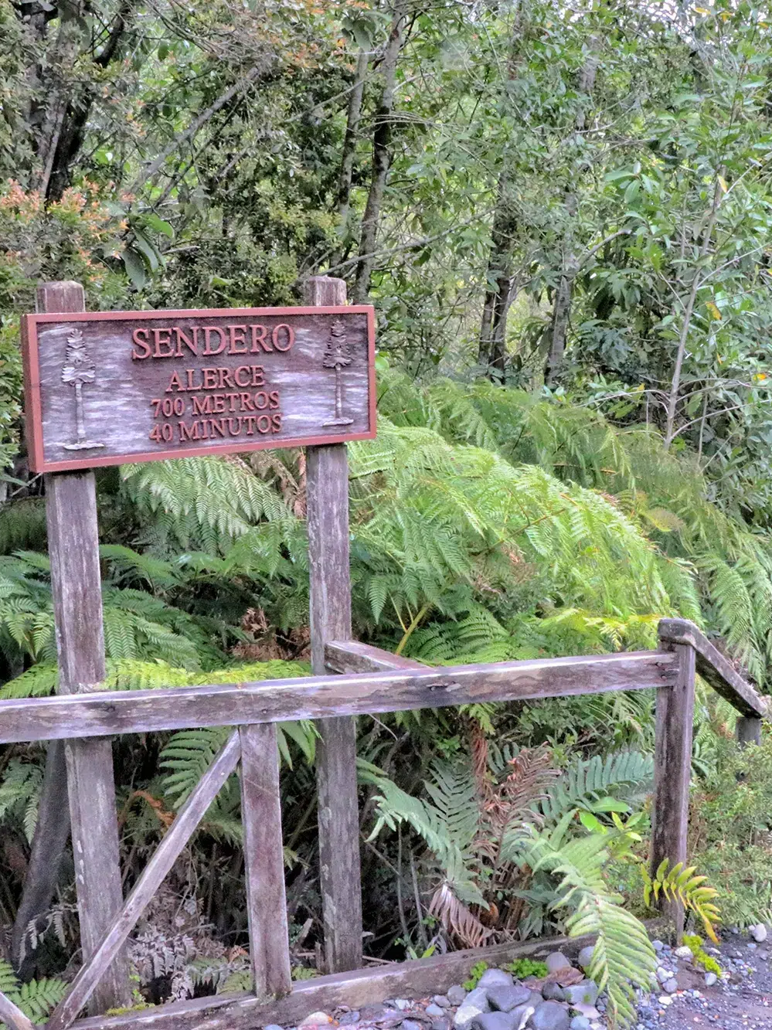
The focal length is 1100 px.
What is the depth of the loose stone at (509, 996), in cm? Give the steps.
Opposite edges: (488, 1000), (532, 995)
Physical span ~ 13.1 cm
Apparent span = sqrt((532 - 488)**2 + (1000 - 995)**2) = 44 px
Depth = focal length * physical span / apparent span = 1100 * 13.1 / 44 = 327.5 cm
